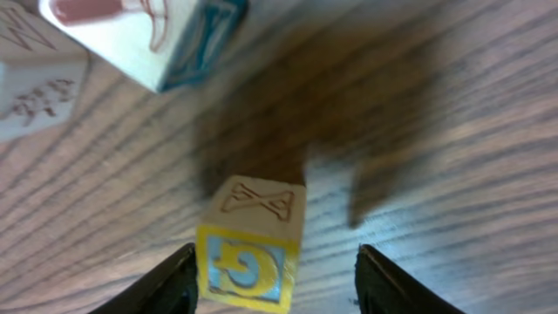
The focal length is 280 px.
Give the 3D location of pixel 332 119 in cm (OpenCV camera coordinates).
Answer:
(1.8, -1.1, 9.1)

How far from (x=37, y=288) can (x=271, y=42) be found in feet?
0.584

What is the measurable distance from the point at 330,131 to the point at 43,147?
0.114 metres

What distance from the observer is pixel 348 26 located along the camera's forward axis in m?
0.080

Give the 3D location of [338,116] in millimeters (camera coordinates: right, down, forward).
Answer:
(20, -12, 90)

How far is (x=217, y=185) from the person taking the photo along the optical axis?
108mm

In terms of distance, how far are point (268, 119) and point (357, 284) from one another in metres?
0.062

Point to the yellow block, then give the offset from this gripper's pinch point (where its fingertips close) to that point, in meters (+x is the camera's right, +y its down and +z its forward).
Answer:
(251, 244), offset (-0.006, -0.011, -0.020)

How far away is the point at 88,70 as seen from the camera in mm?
97

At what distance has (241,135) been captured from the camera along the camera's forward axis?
9.8cm

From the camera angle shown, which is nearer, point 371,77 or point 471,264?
point 371,77

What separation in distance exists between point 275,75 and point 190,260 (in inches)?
2.45

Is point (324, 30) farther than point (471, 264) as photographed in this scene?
No

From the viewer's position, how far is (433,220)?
0.100 metres

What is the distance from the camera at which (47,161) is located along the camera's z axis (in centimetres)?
11.6

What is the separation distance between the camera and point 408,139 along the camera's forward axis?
9.0 centimetres

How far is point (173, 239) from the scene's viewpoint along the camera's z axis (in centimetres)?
12.2
